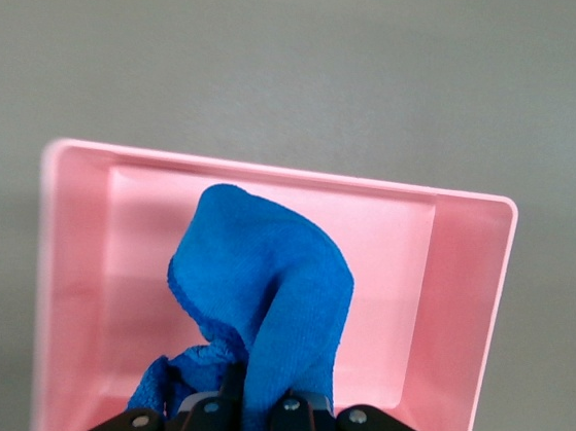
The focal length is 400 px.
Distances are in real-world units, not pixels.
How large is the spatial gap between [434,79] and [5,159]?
374 mm

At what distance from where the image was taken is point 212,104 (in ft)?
1.12

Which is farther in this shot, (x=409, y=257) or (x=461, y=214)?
(x=409, y=257)

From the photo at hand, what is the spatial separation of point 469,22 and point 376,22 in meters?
0.09

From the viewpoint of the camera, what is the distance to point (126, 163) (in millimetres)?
326

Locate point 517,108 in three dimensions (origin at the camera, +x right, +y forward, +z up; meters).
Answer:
(0.218, 0.379, 0.101)

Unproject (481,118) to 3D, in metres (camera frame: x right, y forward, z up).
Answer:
(0.182, 0.375, 0.091)

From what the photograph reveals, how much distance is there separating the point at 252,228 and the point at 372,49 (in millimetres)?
265

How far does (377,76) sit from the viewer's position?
1.171ft

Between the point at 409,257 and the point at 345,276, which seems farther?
the point at 409,257

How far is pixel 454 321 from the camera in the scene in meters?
0.33

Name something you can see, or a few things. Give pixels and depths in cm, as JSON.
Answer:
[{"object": "pink bin", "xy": [470, 290], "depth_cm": 31.8}, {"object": "deep blue cloth wad", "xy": [265, 279], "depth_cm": 14.2}]

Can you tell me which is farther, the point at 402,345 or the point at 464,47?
the point at 402,345

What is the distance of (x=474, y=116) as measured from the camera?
1.226ft

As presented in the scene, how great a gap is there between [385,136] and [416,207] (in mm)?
72

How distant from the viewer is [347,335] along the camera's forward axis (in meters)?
0.38

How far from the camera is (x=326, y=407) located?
0.12 metres

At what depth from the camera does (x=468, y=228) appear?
32.6 centimetres
